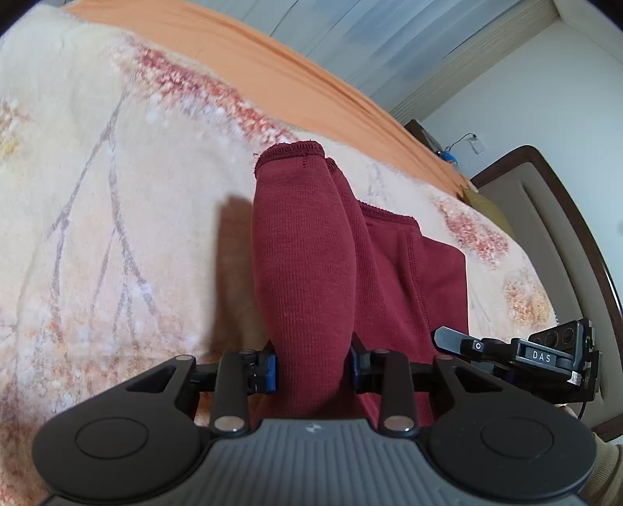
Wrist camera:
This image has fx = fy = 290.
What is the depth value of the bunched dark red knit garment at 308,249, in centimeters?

Looks like 12.8 cm.

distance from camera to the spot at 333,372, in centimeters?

Depth: 11.1 cm.

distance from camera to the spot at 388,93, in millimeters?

Close to 2072 mm.

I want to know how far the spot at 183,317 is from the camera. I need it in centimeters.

It's 15.6 cm away.

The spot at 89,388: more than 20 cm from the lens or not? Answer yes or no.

No

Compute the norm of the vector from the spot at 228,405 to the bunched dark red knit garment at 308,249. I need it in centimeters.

The distance is about 7.7 cm.

